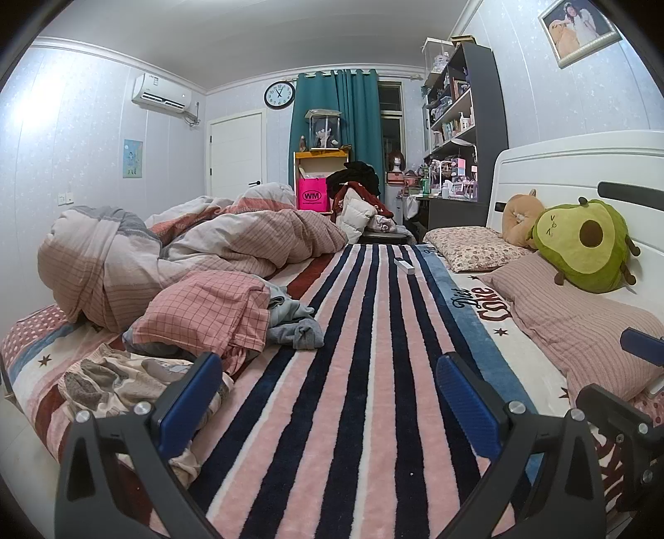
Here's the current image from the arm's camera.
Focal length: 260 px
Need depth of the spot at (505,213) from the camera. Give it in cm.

It's about 102.1 cm away.

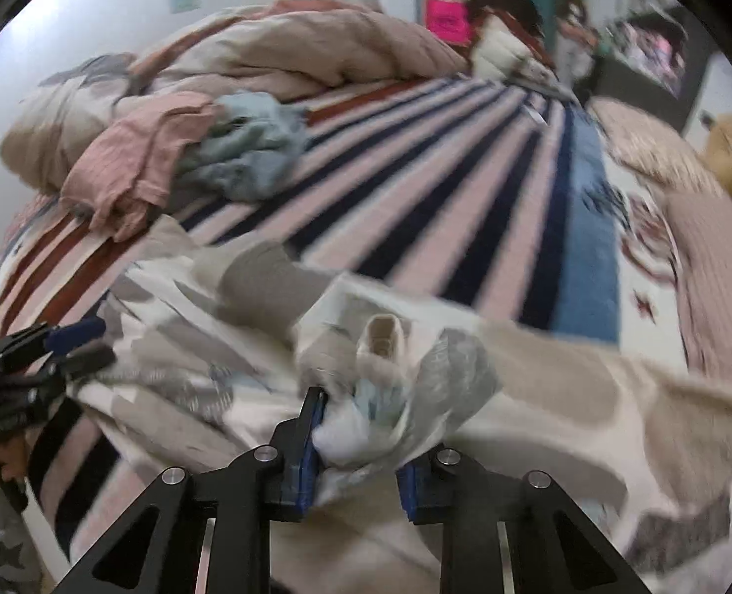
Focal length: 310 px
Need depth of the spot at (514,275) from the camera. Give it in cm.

It's about 23.6 cm away.

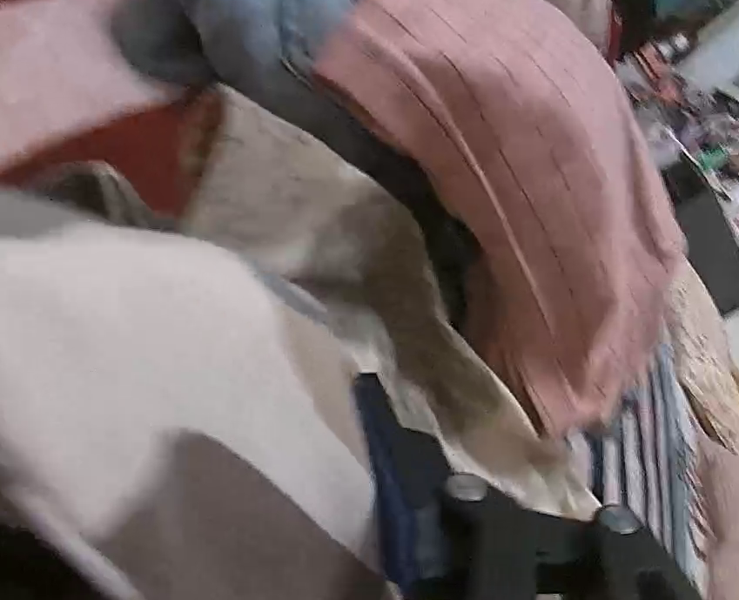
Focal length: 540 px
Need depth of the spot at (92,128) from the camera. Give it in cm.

It's about 13.3 cm away.

